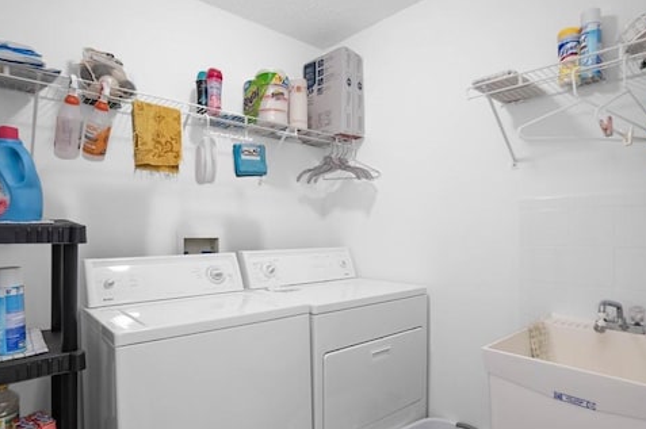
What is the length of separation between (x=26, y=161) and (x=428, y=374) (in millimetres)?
2005

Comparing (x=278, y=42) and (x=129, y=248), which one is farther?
(x=278, y=42)

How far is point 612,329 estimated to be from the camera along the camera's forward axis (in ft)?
4.78

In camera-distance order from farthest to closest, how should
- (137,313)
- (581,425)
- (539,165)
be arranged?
(539,165) → (137,313) → (581,425)

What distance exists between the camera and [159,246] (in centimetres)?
206

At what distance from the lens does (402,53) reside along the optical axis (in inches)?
92.1

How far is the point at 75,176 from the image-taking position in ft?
6.02

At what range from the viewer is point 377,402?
5.99 feet

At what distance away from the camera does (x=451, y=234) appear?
2.07 meters

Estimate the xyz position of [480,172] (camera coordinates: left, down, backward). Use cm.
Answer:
(-79, -21, -197)

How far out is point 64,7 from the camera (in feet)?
6.04

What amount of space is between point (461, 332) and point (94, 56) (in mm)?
2106

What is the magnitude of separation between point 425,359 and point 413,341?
7.0 inches

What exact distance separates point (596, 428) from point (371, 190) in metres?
1.66

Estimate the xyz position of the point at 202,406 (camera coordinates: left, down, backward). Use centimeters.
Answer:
(40, 64, -132)

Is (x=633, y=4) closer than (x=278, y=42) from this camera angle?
Yes

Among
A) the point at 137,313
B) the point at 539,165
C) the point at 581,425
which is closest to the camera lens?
the point at 581,425

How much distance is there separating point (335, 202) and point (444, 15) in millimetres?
1257

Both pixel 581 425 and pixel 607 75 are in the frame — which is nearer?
pixel 581 425

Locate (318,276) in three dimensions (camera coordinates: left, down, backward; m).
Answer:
(0.02, 0.37, -2.31)

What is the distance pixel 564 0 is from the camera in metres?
1.72

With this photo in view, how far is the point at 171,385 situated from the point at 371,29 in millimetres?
2256

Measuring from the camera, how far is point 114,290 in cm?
165
